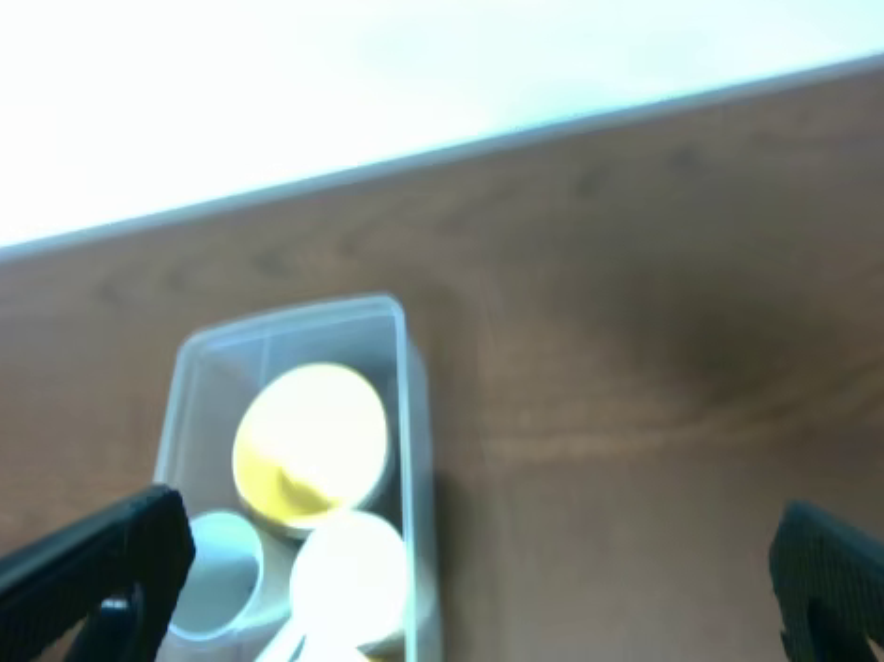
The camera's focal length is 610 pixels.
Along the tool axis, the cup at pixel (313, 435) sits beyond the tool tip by 32 centimetres.
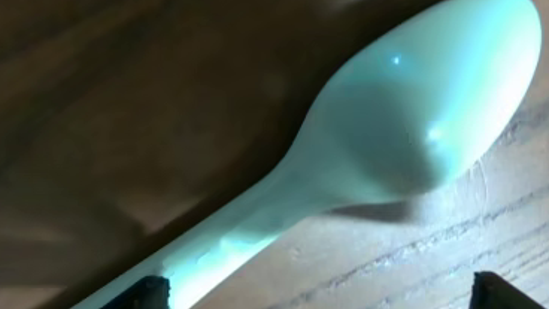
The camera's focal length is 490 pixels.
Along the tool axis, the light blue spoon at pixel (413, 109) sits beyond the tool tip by 1 centimetre.
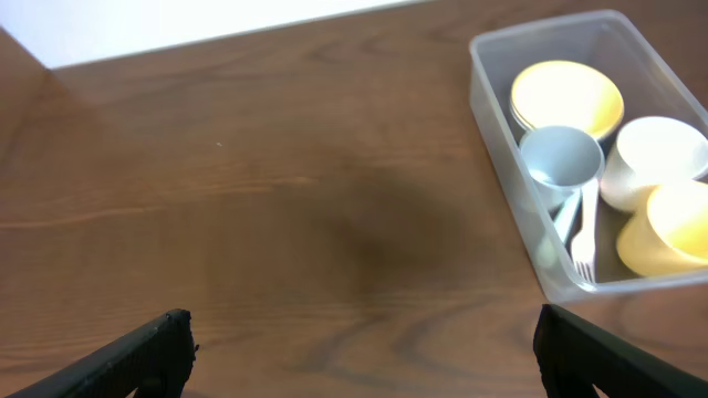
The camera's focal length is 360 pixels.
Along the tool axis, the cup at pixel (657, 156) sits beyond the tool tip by 26 centimetres.
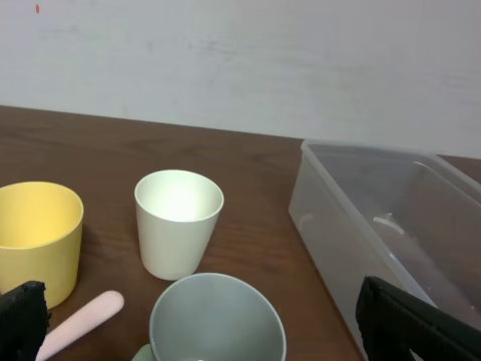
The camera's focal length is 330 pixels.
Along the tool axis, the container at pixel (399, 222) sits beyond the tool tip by 29 centimetres.
